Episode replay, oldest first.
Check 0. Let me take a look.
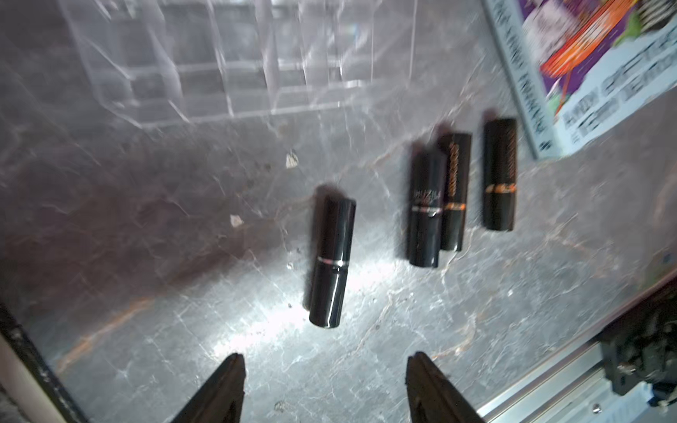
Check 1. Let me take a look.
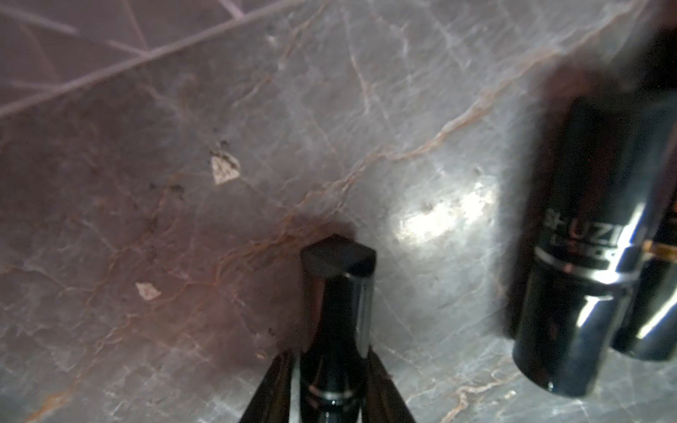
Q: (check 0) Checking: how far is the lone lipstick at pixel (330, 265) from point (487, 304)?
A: 15.3 cm.
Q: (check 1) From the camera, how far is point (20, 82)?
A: 6.2 cm.
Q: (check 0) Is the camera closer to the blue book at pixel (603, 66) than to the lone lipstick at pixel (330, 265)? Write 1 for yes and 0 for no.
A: 0
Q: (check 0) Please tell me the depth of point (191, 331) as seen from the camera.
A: 15.0 cm.
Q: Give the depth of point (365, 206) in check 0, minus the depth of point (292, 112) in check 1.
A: 11.6 cm.
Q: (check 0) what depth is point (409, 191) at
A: 19.5 cm.
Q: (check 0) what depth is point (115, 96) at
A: 13.1 cm.
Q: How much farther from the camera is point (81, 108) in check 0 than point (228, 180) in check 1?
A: 5.4 cm.
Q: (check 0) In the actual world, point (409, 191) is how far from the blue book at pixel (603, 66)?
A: 17.7 cm.
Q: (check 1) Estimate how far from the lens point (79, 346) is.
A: 8.8 cm.
